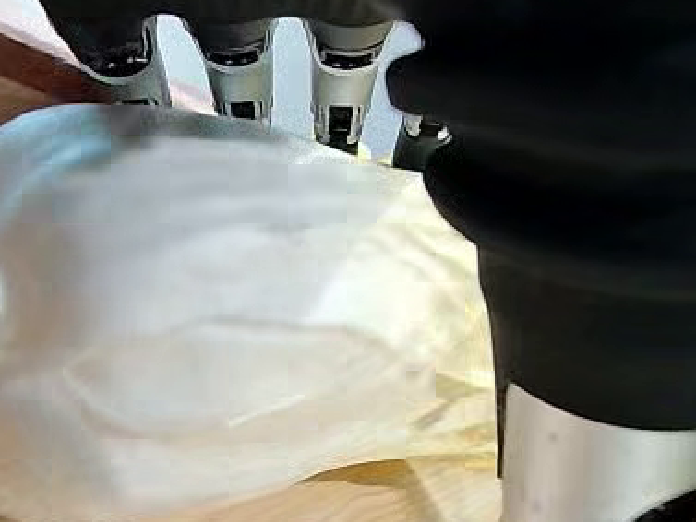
- Camera-to-surface at 143,502 range?
- Roughly 3.6 inches
- How far back from the lens is the surface at 584,486?
- Roughly 3.1 inches
- The surface at 678,338 and the surface at 370,56: which one is nearer to the camera?
- The surface at 678,338
- Give me the depth of the surface at 588,177.
- Roughly 2.3 inches
- Would you say the surface at 490,288 is behind the surface at 137,124, depth-wise, from the camera's view? Yes or no?
- No
